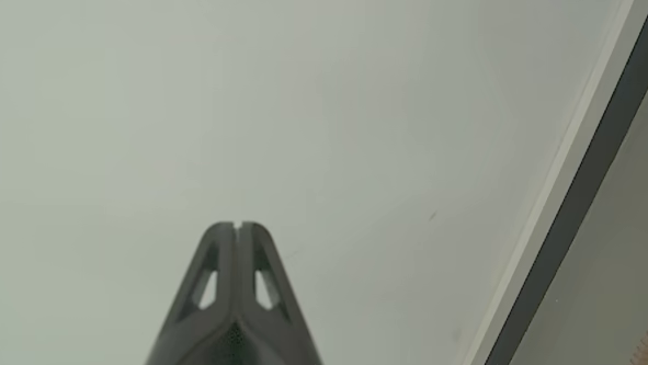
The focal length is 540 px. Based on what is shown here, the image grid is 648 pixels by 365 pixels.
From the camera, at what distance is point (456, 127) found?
595 mm

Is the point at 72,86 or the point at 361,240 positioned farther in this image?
the point at 361,240

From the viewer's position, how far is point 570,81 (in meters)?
0.59

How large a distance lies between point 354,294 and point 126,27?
0.39 meters

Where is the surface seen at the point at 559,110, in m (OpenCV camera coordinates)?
(0.244, -0.076, 0.603)

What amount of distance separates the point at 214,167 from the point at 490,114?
0.964ft

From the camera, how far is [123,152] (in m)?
0.50

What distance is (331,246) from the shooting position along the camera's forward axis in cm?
61.5

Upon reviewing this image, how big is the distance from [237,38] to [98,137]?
16.2cm

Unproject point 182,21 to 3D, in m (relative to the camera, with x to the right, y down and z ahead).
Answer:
(-0.126, -0.144, 0.466)

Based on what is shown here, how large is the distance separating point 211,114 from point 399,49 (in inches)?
7.65

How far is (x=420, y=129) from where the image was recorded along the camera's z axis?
58.6cm

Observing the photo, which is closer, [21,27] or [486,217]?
[21,27]

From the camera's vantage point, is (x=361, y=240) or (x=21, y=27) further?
(x=361, y=240)

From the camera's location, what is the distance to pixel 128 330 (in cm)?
59.9

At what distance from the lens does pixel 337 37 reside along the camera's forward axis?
51.8 centimetres

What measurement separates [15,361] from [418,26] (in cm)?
57.4

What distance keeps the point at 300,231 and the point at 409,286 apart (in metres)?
0.16

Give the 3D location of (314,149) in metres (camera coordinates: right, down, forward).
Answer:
(-0.011, -0.033, 0.559)

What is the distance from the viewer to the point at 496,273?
685 mm

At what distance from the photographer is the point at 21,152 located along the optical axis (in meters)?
0.48
